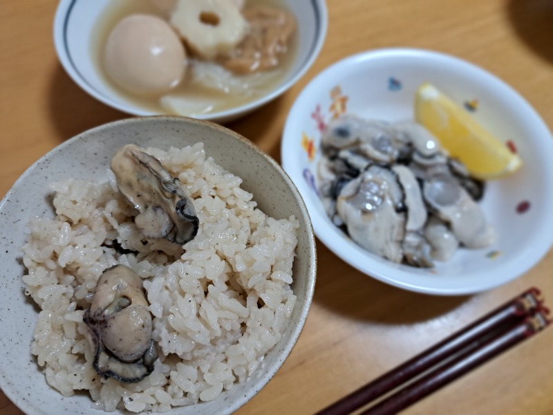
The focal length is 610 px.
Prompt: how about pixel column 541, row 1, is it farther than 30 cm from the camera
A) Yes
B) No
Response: A

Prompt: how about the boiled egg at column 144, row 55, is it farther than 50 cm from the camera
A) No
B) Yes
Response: A

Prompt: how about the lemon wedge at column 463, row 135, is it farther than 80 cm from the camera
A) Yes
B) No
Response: B

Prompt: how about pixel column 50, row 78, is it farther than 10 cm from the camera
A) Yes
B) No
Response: A

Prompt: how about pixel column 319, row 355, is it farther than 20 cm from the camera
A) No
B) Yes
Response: B

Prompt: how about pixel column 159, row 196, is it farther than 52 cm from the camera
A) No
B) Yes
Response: A

